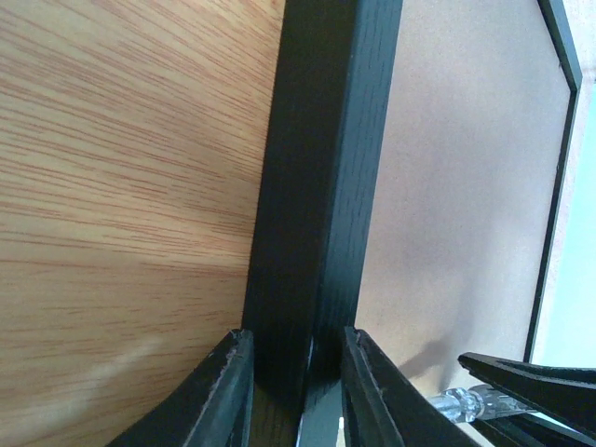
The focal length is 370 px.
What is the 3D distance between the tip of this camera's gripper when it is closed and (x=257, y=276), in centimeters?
2.2

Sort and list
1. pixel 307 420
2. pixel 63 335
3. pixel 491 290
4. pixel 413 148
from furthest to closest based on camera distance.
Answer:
pixel 491 290 > pixel 413 148 > pixel 307 420 > pixel 63 335

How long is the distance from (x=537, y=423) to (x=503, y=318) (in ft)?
0.460

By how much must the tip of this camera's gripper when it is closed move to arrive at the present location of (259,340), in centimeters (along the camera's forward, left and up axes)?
(0.1, 1.0, 0.2)

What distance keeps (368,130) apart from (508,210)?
192 millimetres

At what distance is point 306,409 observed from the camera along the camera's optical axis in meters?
0.088

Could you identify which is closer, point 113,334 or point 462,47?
point 113,334

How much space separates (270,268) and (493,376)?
116mm

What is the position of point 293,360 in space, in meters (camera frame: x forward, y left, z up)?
(0.089, 0.000, -0.034)

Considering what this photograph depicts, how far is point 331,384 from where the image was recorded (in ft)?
0.309

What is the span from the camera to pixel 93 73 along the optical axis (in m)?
0.066

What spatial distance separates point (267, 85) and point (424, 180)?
0.082 metres

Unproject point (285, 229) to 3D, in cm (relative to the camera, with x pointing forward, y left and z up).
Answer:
(9.2, 0.2, -0.2)

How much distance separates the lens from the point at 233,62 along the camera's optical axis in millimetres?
87

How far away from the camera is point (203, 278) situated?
0.090 m

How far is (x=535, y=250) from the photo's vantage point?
1.009ft

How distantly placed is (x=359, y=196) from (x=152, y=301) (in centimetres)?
5.5

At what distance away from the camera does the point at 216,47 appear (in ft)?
0.275

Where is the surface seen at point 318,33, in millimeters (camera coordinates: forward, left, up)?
(89, -6, 46)

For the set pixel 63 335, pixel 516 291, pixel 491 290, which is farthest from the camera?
pixel 516 291

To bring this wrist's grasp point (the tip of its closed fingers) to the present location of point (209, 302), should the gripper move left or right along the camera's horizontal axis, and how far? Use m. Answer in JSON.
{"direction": "left", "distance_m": 0.022}

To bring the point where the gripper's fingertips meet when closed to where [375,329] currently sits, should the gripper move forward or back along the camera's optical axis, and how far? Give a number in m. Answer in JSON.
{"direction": "forward", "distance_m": 0.042}

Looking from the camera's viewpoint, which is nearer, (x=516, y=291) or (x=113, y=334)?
(x=113, y=334)

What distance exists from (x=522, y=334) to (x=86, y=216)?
35.7cm

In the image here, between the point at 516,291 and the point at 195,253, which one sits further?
the point at 516,291

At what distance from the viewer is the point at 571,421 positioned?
0.408ft

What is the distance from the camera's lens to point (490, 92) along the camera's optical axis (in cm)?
18.6
